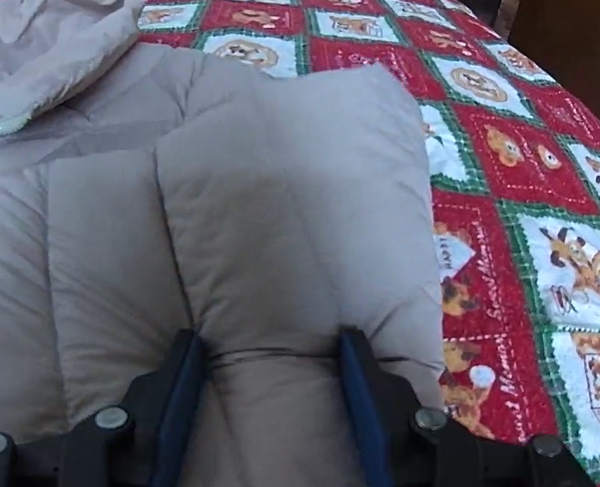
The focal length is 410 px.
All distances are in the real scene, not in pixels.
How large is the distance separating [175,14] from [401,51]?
0.217 meters

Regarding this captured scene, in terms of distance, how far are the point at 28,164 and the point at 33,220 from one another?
61mm

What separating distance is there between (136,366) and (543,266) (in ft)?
0.605

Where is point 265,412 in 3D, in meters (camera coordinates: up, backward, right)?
(-0.039, -0.088, -0.008)

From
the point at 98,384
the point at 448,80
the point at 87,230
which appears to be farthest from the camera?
the point at 448,80

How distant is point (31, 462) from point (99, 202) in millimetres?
81

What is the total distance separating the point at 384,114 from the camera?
13.7cm

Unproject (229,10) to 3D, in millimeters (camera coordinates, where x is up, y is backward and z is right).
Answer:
(231, -352, -66)

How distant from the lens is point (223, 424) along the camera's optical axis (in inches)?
3.39

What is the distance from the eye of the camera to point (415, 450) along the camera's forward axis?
6.9 centimetres

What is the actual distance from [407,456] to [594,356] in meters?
0.140

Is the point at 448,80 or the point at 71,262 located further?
the point at 448,80

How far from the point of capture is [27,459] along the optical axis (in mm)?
60

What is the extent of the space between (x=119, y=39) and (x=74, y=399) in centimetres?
18.2

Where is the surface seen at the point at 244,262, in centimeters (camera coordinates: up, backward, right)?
(-0.5, -10.4, -1.4)

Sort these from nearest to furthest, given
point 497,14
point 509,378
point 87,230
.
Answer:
point 87,230, point 509,378, point 497,14

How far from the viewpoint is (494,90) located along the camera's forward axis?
0.985 feet

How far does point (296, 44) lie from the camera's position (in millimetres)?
305

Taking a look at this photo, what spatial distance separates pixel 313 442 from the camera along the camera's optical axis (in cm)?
8.4

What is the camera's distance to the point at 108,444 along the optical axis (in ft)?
0.204

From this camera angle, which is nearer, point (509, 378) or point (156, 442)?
point (156, 442)

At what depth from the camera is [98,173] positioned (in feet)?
0.402
